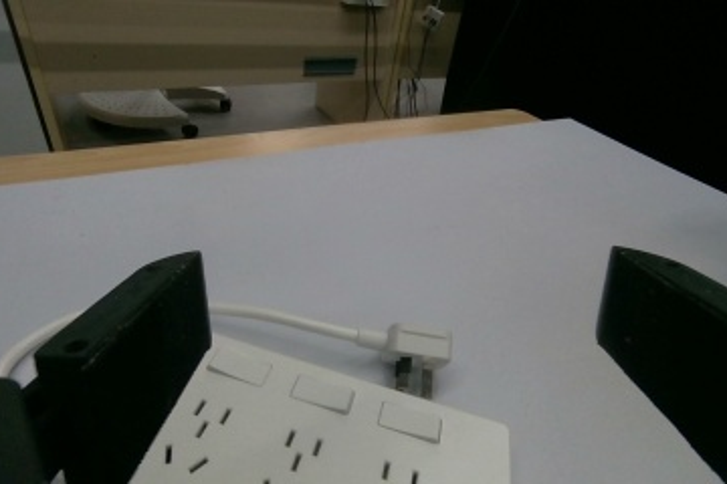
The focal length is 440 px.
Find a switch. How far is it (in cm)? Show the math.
Pixel: (419, 424)
Edge pixels: (380, 413), (440, 430)
Span in the image = √((440 − 380)² + (430 − 413)²) = 62 px
Real span ≈ 2.9 cm
Distance = focal length × real span / span in the image = 440 × 2.9 / 62 = 20.6 cm
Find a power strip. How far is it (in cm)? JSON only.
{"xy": [275, 422], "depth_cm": 20.0}
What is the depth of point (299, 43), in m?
1.447
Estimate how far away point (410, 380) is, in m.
0.238
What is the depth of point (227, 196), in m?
0.384
